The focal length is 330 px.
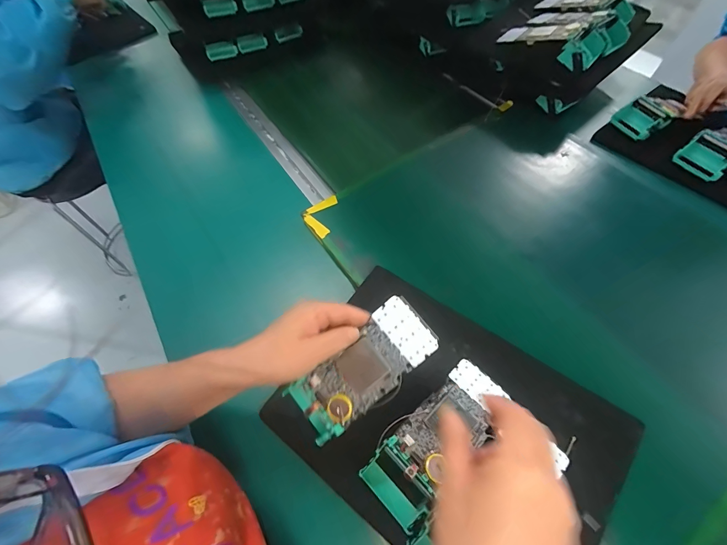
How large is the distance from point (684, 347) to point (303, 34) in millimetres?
1046

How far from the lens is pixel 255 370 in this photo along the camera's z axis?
302 millimetres

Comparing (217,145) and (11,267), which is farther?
(11,267)

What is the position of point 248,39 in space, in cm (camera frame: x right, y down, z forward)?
(-28.3, -57.6, 82.5)

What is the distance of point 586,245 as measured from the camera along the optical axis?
24.24 inches

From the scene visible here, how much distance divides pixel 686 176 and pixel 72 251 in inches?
73.23

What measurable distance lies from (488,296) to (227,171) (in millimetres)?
954

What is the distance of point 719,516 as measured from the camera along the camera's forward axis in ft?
1.056

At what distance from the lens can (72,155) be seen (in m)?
0.938

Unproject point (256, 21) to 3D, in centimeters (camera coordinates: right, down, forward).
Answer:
(-25.5, -60.4, 80.2)

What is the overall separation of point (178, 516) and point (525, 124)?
79.8 cm

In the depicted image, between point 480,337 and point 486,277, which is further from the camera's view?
point 486,277

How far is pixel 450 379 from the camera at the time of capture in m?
0.376

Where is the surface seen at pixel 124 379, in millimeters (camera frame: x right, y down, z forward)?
(-244, 110, 340)

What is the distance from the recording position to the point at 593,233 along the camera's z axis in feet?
1.997

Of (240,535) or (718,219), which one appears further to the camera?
(718,219)

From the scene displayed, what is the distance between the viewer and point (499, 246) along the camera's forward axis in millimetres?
646

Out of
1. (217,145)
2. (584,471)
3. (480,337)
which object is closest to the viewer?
(584,471)

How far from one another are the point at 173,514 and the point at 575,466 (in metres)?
0.363

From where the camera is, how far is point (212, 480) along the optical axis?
29.4 centimetres

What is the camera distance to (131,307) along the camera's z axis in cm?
142.6

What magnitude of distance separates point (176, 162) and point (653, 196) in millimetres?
1254

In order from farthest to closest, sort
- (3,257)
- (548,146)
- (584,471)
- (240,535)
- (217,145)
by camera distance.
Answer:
(3,257) > (217,145) > (548,146) > (584,471) > (240,535)
